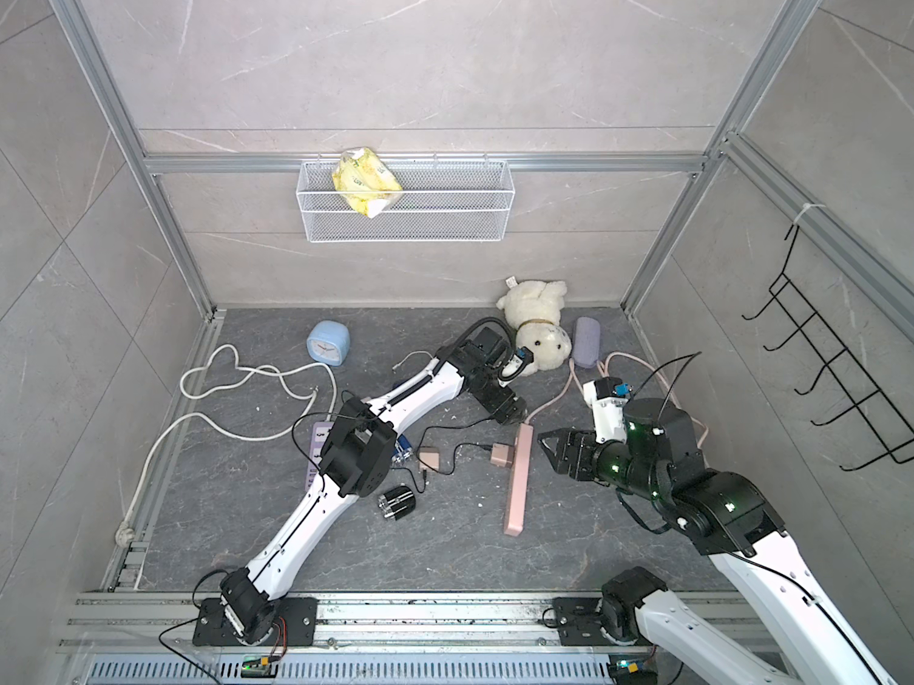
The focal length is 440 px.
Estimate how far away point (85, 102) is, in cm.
81.0
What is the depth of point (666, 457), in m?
0.503
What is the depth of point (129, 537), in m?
0.876
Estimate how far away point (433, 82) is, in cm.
82.7
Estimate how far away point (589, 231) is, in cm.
108.5
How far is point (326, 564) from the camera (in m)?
0.815
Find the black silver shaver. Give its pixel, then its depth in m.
(399, 502), 0.855 m
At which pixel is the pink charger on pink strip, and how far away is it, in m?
(499, 457), 0.926 m
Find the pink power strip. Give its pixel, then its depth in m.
(523, 475), 0.885 m
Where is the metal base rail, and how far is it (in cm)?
(104, 641), 73.8 cm
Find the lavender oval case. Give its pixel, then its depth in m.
(587, 328), 1.150 m
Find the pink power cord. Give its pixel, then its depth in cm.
(622, 354), 110.5 cm
